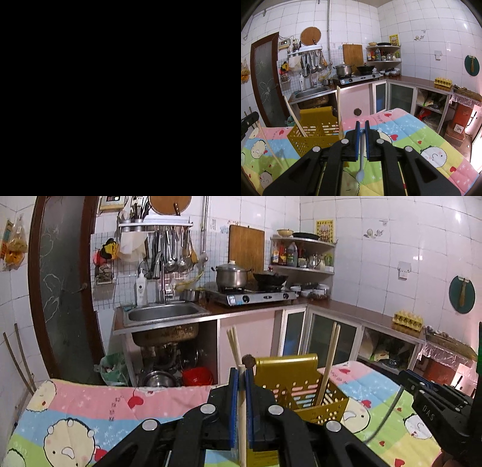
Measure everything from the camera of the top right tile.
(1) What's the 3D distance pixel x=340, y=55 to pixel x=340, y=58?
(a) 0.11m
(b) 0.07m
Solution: (b) 0.07m
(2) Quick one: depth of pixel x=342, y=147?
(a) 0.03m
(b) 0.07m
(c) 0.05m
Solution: (b) 0.07m
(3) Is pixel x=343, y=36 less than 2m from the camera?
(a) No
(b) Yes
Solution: (b) Yes
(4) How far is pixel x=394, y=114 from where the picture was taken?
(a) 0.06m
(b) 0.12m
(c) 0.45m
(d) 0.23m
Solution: (c) 0.45m
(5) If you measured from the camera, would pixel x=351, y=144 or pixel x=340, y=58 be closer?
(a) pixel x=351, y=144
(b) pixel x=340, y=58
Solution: (a) pixel x=351, y=144
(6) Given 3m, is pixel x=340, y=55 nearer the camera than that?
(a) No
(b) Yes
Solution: (b) Yes
